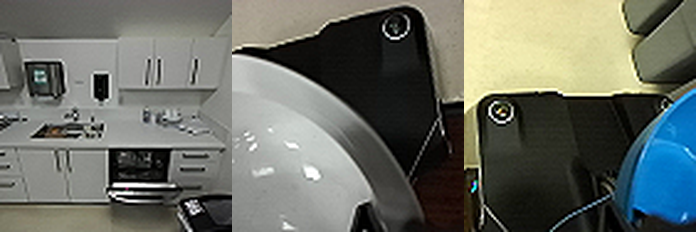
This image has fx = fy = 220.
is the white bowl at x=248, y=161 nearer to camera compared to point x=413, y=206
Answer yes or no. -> no
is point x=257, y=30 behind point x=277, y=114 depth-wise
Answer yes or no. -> yes
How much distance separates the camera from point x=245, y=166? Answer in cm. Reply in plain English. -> The distance from the camera to point x=245, y=166 is 16.9 cm.
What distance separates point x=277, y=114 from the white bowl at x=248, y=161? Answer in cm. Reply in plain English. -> Between point x=277, y=114 and the white bowl at x=248, y=161, the distance is 4.7 cm.
